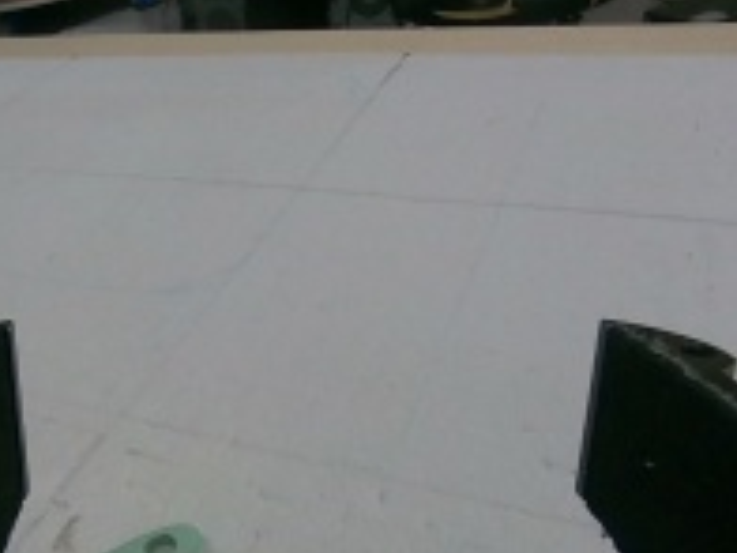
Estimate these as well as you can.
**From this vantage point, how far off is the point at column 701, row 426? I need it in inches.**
around 3.4 inches

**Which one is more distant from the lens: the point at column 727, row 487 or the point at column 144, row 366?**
the point at column 144, row 366

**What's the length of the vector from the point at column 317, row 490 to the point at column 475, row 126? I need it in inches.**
around 7.4 inches

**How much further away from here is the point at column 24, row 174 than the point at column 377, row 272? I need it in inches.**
around 3.6 inches

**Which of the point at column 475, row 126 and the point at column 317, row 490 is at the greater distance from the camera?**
the point at column 475, row 126

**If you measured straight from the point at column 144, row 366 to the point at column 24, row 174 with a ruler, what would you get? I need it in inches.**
around 6.5 inches

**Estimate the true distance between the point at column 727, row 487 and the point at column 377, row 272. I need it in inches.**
around 6.9 inches

